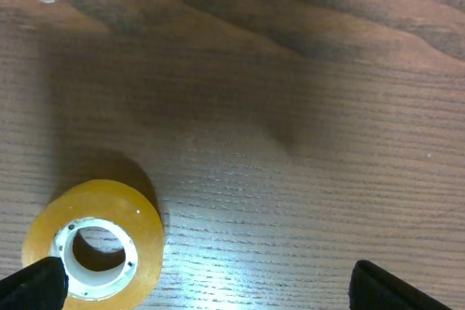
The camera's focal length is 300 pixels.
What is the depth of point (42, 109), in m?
0.123
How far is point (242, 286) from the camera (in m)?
0.148
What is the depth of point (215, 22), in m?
0.123
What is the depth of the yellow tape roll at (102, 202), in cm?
12.0
